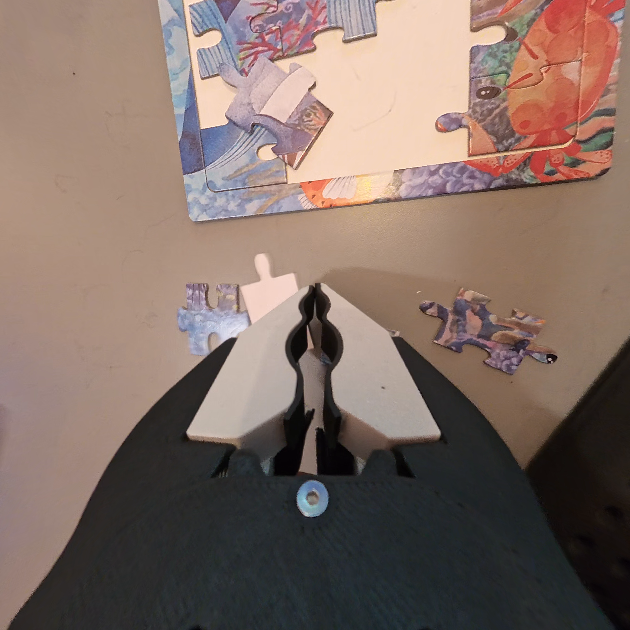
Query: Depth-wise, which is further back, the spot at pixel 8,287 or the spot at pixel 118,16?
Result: It would be the spot at pixel 8,287.
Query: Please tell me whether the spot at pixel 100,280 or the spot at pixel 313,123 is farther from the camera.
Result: Probably the spot at pixel 100,280.
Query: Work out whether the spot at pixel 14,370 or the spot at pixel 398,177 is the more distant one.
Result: It would be the spot at pixel 14,370.
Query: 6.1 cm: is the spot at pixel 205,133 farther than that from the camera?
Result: Yes
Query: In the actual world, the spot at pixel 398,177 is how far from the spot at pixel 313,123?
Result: Straight line: 5.3 cm.
